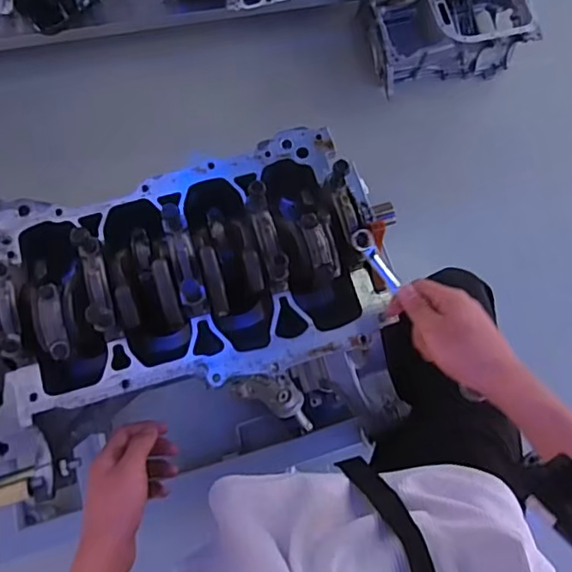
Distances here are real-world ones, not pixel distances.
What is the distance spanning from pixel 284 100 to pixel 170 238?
1458 millimetres

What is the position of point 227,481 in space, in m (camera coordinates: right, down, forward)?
(-0.056, 0.182, 0.557)

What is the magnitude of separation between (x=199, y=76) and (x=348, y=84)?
503 mm

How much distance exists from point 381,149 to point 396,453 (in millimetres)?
1403

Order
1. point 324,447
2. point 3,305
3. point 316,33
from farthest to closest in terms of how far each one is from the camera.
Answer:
1. point 316,33
2. point 324,447
3. point 3,305

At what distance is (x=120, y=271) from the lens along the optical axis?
22.53 inches

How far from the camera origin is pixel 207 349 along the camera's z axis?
1.937 feet

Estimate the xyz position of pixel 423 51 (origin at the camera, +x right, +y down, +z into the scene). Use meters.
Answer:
(0.368, -0.625, 1.448)

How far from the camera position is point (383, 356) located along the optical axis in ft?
2.241

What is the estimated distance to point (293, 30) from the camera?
1.757 meters

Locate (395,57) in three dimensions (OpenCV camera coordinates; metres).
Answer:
(0.289, -0.603, 1.435)

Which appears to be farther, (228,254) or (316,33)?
(316,33)

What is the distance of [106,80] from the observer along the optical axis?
175.5cm

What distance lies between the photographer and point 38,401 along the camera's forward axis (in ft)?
1.850

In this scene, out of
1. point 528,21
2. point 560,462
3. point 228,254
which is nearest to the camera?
point 560,462

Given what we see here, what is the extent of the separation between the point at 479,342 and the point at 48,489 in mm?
430

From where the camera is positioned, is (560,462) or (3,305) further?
(3,305)

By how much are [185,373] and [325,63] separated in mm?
1492

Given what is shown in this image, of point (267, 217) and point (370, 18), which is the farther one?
point (370, 18)

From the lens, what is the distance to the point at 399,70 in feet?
4.850

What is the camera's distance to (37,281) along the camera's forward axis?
1.935 ft

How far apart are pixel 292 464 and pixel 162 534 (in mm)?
280

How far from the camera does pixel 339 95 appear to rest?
6.085 feet
